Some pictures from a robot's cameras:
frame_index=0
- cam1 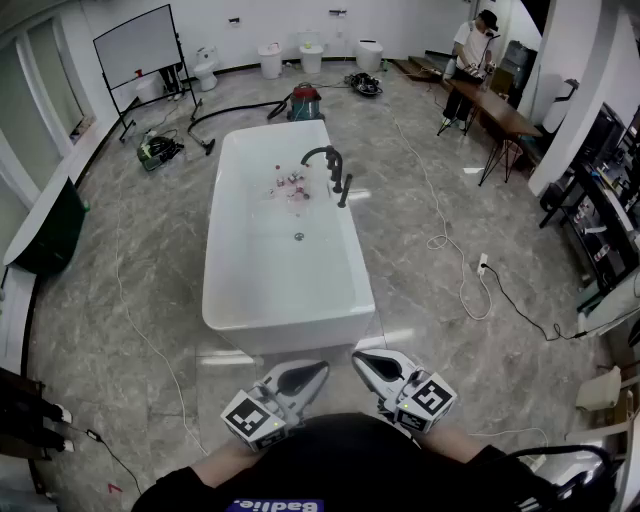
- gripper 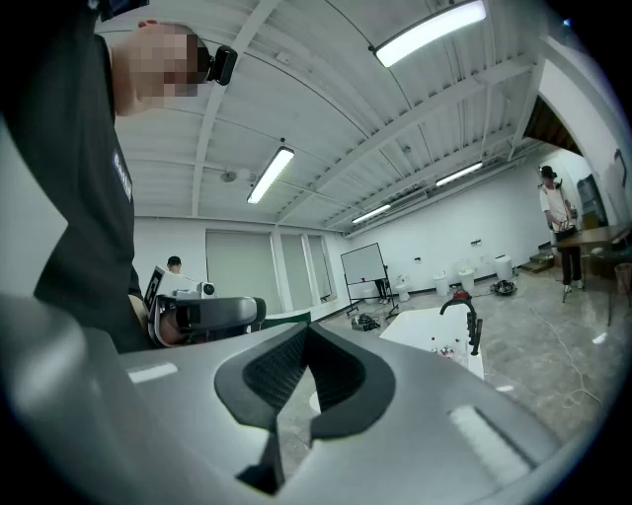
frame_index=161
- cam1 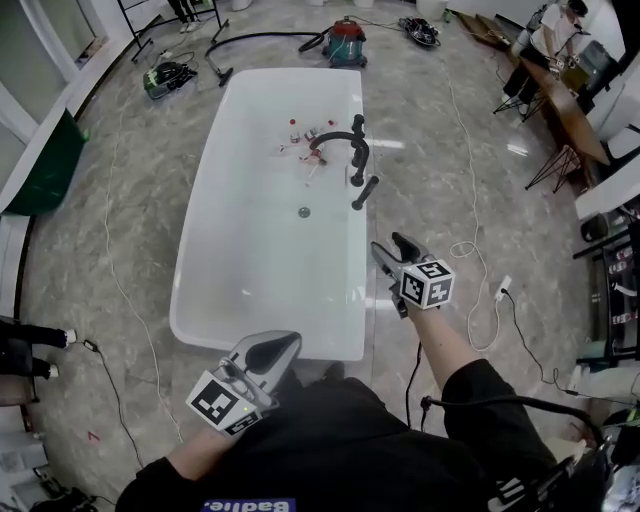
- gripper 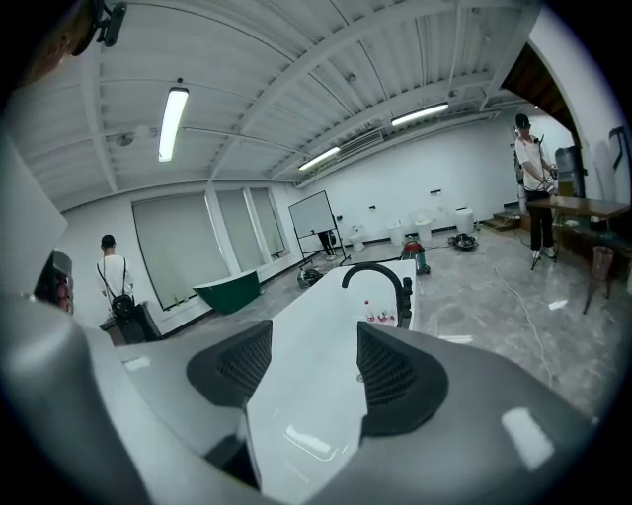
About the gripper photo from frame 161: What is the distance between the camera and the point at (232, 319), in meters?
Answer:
2.3 m
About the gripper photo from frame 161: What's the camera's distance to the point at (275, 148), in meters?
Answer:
2.9 m
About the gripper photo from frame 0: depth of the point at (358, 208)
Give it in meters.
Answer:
3.9 m
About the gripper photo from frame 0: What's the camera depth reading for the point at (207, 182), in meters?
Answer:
2.0 m
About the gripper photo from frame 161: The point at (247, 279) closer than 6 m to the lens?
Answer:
yes
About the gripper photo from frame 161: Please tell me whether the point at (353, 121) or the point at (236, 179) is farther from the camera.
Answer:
the point at (236, 179)
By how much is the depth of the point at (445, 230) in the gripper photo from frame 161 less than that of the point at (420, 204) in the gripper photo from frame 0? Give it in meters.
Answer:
0.5 m
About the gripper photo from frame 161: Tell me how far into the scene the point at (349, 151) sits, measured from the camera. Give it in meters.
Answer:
3.4 m
